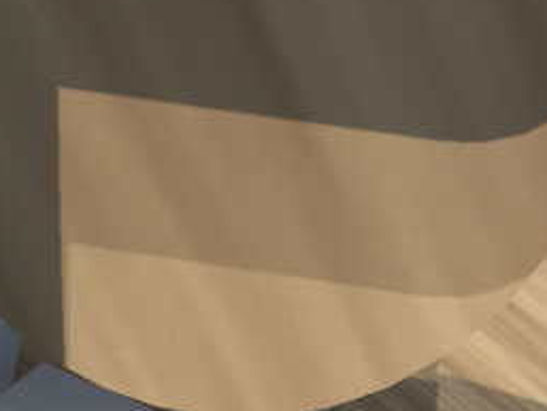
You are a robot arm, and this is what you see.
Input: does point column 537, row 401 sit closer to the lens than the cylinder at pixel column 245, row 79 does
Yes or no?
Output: No.
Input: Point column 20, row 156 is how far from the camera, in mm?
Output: ~47 mm.
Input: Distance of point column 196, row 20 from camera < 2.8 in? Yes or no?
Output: Yes.
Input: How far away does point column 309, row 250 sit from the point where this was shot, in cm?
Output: ~4.2 cm.
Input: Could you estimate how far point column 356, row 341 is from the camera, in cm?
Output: ~4.2 cm.
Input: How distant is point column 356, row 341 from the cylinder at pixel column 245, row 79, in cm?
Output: ~2.0 cm.
